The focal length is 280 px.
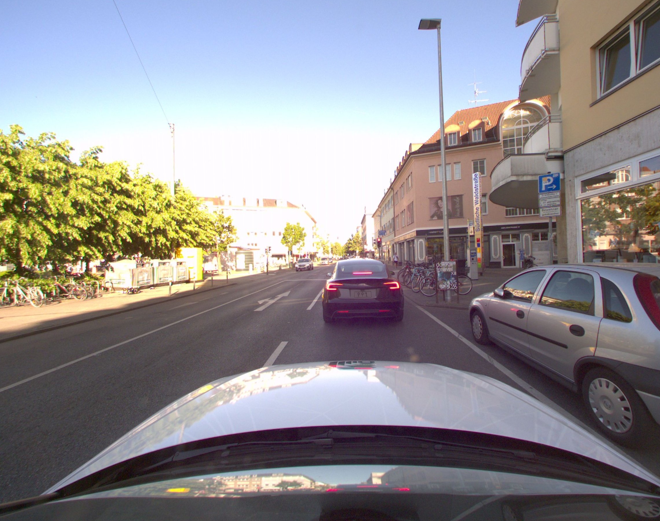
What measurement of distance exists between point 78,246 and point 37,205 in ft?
7.64

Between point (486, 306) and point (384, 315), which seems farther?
point (384, 315)

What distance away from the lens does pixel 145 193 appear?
17.0m

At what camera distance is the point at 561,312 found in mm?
2734

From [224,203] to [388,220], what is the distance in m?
53.3

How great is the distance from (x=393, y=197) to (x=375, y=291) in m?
35.8

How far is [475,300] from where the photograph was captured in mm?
4786

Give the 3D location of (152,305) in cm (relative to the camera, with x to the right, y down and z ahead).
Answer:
(-684, 173, 1145)

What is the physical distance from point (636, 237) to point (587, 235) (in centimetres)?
142

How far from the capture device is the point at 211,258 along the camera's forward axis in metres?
40.1

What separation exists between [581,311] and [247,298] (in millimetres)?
10515

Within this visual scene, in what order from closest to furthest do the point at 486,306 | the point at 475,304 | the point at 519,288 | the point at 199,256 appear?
the point at 519,288
the point at 486,306
the point at 475,304
the point at 199,256

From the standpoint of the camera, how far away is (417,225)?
26674 millimetres

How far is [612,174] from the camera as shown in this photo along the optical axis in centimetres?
771

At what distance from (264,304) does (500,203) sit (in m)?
11.2

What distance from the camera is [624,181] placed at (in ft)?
20.6

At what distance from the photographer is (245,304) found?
389 inches

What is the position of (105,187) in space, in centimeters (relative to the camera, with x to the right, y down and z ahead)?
(-1094, -355, 1452)

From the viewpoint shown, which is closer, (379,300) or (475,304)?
(475,304)

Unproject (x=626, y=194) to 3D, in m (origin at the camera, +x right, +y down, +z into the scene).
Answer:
(8.65, -1.89, 7.57)

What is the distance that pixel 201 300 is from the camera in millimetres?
12057

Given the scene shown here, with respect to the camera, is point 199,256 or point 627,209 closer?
point 627,209

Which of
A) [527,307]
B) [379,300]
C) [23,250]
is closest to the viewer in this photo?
[527,307]
